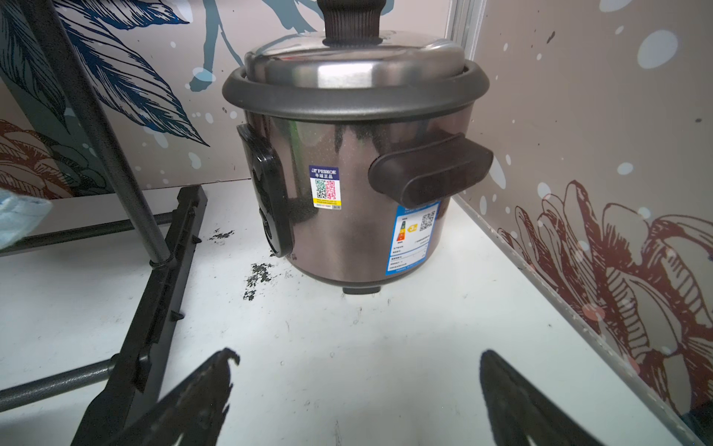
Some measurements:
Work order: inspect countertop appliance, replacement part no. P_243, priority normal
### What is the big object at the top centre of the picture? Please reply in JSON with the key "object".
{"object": "rice cooker"}

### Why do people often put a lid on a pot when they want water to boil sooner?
A lid traps heat and steam, so the water warms up faster.

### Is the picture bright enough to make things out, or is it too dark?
Bright enough, clearly visible

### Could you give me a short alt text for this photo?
Metallic appliance on a white surface in a corner

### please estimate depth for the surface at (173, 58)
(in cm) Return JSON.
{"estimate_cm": 36.6}

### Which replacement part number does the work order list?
The work order lists part number P_243.

